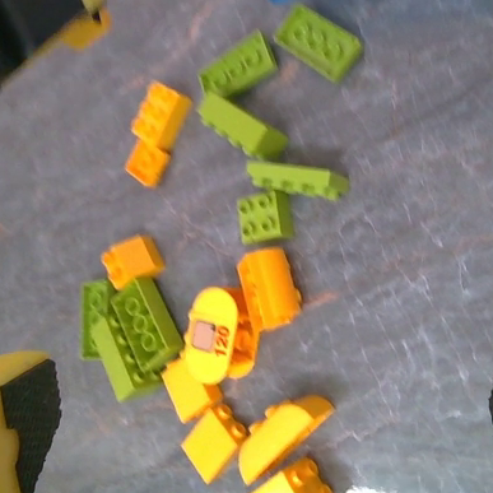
Query: If I crop a thin strip at a time from the left side, which of the lime green brick at (235, 124) or the small lime-green plastic brick at (147, 324) stays in the picture longer?
A. the lime green brick B. the small lime-green plastic brick
Result: A
Query: If the hand sits mid-frame, which side of it, right or left, has more room to spare because of the small lime-green plastic brick at (147, 324)?
A. right B. left
Result: A
